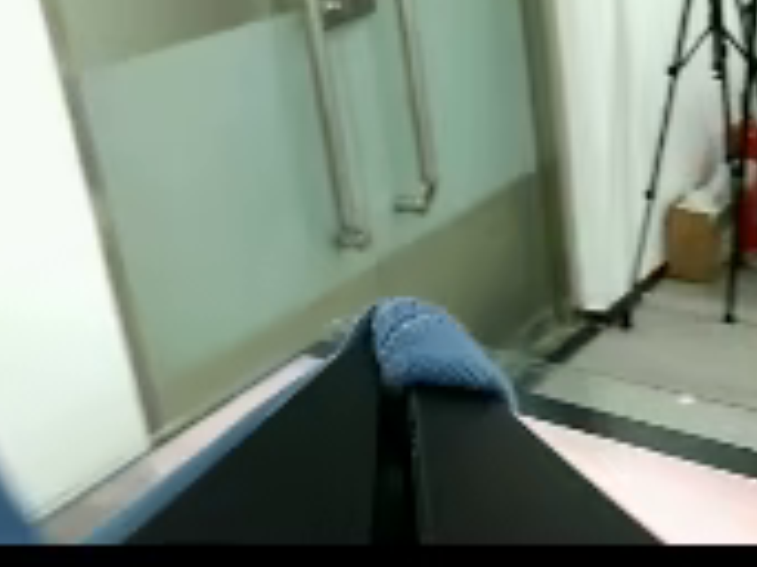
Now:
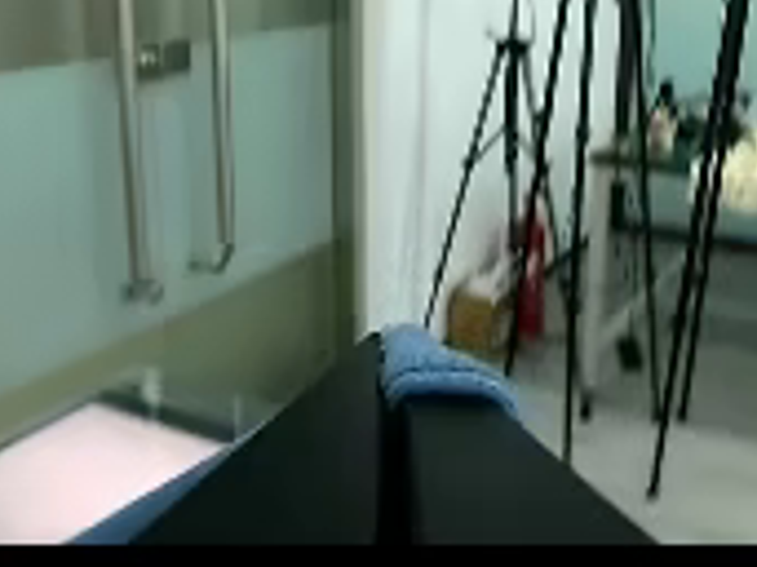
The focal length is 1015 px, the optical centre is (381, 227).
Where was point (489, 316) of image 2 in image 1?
[708, 233]
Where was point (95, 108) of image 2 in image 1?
[286, 62]
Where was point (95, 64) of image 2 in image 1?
[281, 19]
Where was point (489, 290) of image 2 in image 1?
[707, 204]
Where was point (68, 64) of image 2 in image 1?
[255, 22]
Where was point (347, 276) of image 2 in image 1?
[554, 203]
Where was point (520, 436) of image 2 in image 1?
on the gripper
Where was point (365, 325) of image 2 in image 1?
[577, 250]
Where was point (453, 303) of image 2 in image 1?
[669, 222]
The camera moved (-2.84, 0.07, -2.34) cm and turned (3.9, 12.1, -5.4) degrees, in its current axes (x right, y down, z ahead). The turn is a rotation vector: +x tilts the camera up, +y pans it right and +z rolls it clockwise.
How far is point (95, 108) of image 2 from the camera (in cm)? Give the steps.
Match in image 1: (286, 62)
Lens distortion: small
Corrected for the turn = (286, 62) rotated by (-3.9, -12.1, 5.4) degrees = (78, 108)
Parallax in x = 78 - 95 = -17 px
Pixels from centre = 78 - 381 = -303 px
Depth = (focal length * move right - pixels from centre * move ahead) / parallax = (1015 * (-2.84) - (-303) * (-2.34)) / (-17) = (-2882.6 - 709.02) / (-17) = -3591.62 / (-17) = 211.3 cm
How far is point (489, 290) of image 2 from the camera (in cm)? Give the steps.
Match in image 1: (707, 204)
Lens distortion: small
Corrected for the turn = (707, 204) rotated by (-3.9, -12.1, 5.4) degrees = (480, 292)
Parallax in x = 480 - 489 = -9 px, too small to triangulate
Depth ≈ 363.2 cm
